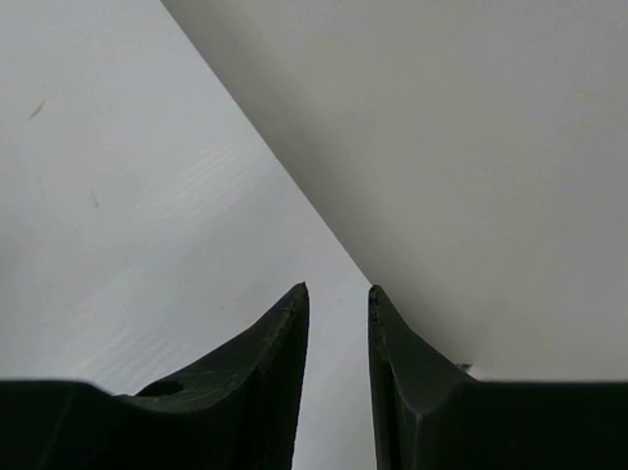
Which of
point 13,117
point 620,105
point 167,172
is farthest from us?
point 167,172

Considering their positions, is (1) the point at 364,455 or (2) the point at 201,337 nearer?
(2) the point at 201,337

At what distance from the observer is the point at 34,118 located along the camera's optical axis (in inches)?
11.22

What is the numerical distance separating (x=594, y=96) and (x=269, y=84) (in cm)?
21.6

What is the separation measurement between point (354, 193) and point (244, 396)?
12.20 inches

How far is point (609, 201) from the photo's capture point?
26.6cm

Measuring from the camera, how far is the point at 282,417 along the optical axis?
11.2 centimetres

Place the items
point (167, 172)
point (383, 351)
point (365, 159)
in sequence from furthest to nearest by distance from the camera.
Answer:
point (365, 159), point (167, 172), point (383, 351)

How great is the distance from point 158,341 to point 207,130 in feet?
0.453

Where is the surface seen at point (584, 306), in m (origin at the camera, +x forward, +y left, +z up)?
(0.315, -0.176, -0.046)

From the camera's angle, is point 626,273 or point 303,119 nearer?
point 626,273

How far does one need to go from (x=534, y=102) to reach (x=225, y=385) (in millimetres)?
240

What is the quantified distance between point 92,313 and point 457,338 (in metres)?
0.269

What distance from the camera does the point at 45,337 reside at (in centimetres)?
26.4

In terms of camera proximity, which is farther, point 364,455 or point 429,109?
point 364,455

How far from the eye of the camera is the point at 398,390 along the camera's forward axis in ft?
0.246

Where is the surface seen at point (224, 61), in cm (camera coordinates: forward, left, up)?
(35.8, 6.2, 12.1)

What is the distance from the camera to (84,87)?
304mm

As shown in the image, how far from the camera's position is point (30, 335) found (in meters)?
0.261

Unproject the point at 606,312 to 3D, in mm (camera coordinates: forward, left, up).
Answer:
(308, -186, -50)

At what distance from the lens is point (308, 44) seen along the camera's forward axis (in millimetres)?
328

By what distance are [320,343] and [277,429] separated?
246 millimetres

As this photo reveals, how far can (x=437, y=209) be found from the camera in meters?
0.344
